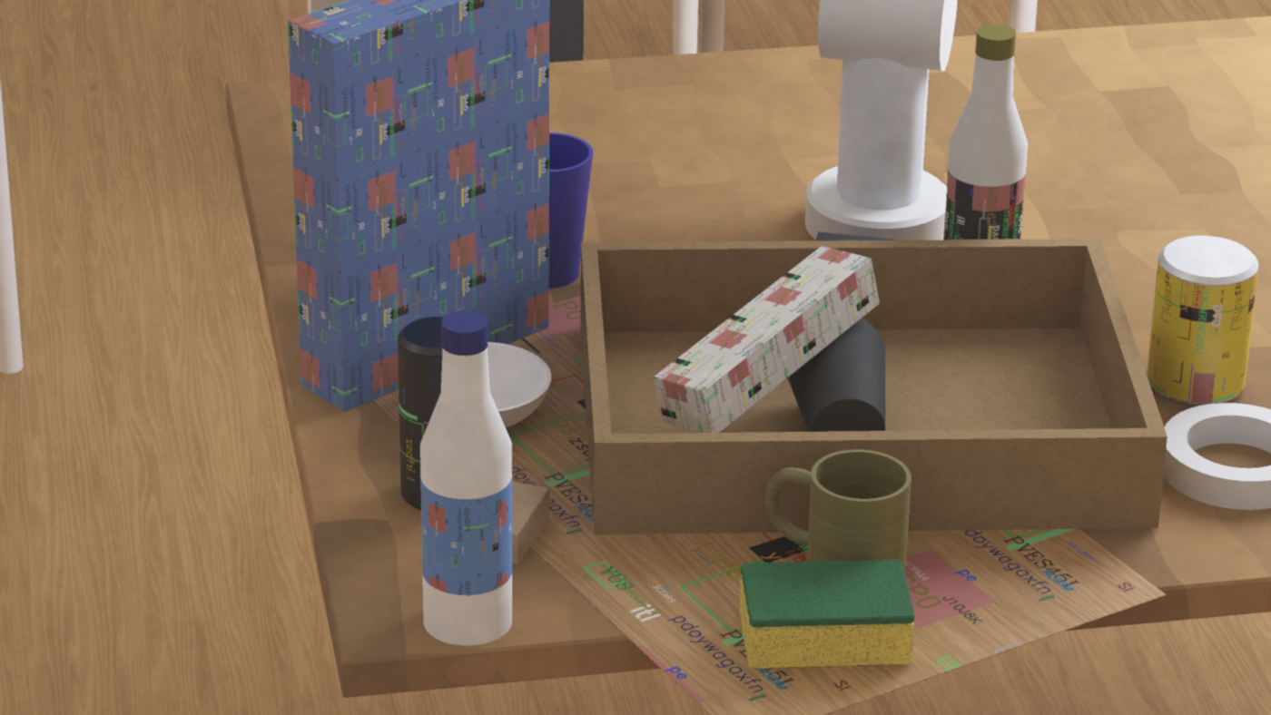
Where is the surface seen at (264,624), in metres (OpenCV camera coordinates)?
(-0.365, 0.263, 3.544)

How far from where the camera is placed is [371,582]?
8.119ft

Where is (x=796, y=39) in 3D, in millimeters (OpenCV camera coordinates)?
(214, -422, 4779)

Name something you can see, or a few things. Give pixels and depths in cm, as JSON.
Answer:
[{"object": "bottle", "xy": [466, 495], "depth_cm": 235.2}, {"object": "sponge", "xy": [826, 613], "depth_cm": 237.6}]

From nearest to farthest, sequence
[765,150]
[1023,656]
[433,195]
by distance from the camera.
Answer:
[433,195]
[765,150]
[1023,656]

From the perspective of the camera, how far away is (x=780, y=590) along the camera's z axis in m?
2.40

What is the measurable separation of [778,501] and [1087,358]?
375 mm

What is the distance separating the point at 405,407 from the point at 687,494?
8.13 inches

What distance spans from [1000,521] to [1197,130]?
2.284 feet

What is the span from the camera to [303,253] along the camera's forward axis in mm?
2646

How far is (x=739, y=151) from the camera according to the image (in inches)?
120.85

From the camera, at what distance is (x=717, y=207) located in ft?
9.77

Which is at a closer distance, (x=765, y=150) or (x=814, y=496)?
(x=814, y=496)

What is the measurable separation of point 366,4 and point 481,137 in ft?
0.47

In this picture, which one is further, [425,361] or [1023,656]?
[1023,656]

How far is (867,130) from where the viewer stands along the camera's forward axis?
2870 millimetres

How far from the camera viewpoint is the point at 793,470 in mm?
2472

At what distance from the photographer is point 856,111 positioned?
2.87m
